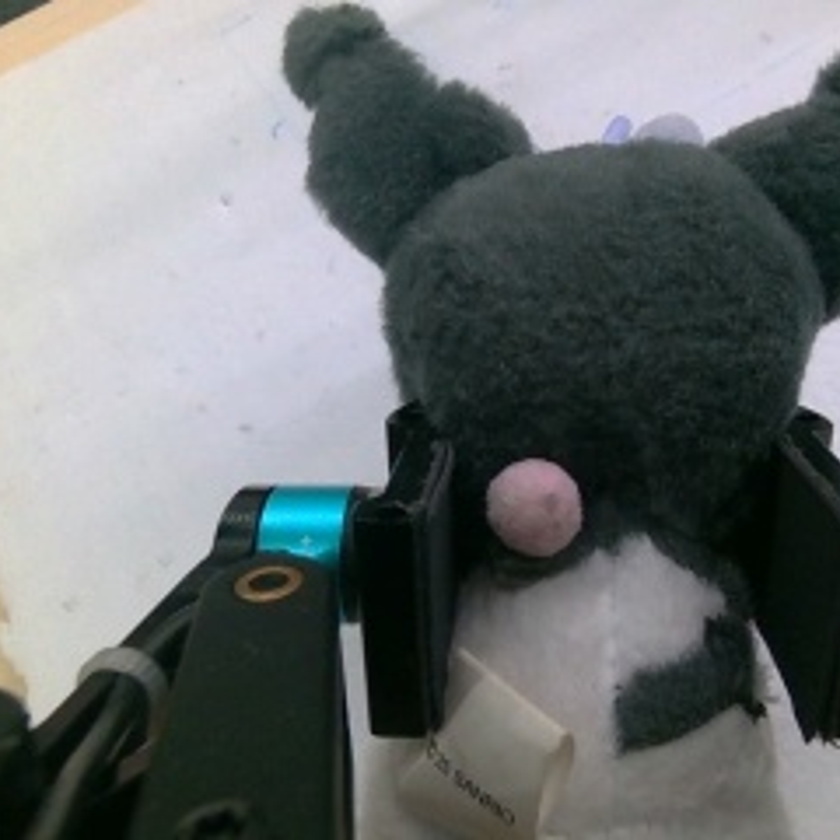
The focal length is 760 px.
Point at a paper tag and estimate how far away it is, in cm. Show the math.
Location: (484, 778)
Endpoints: (436, 731), (561, 787)
Size in pixels = √((561 − 436)² + (787 − 731)²) = 137 px
Physical size ≈ 1.4 cm
Distance from the camera = focal length × physical size ÷ size in pixels = 760 × 1.4 ÷ 137 = 7.8 cm
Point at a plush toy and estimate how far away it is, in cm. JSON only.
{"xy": [617, 278], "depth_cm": 8.0}
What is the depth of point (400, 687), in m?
0.077
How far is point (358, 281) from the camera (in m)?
0.228
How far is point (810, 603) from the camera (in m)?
0.080
